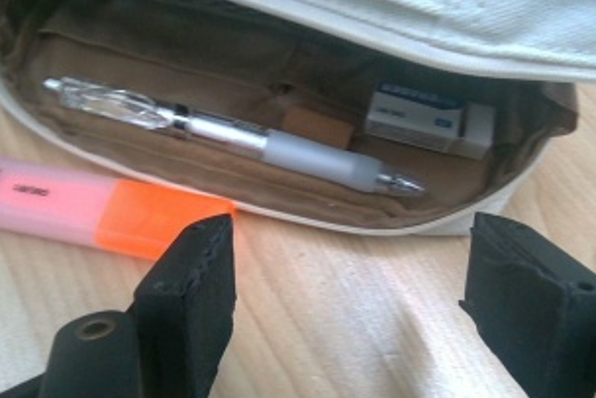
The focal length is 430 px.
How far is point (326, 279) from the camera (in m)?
0.15
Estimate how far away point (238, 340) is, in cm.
13.8
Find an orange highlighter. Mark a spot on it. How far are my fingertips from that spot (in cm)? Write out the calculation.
Where the fingertips would meet: pixel (348, 243), depth ≈ 11.2 cm
Orange highlighter: pixel (55, 200), depth ≈ 14.1 cm
Forward = object depth - fingertip depth = 14.1 - 11.2 = 2.9 cm
Right of the fingertips ≈ -9.5 cm
Down from the fingertips ≈ -1.3 cm
Distance = √(forward² + right² + down²) = √(2.9² + (-9.5)² + (-1.3)²) = 10.0 cm
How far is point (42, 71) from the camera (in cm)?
17.2
